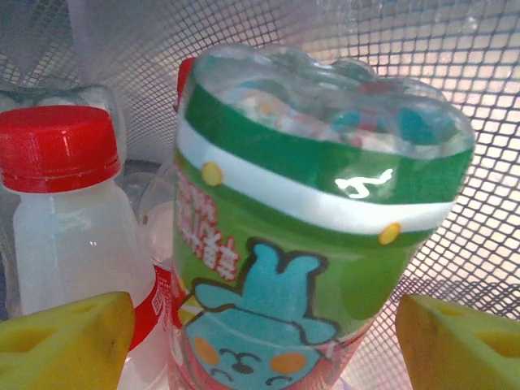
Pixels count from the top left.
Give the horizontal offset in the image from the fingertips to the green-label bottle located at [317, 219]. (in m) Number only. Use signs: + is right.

0.010

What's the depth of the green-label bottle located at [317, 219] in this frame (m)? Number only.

0.062

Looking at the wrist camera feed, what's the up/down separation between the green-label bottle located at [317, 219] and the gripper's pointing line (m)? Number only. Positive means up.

0.040

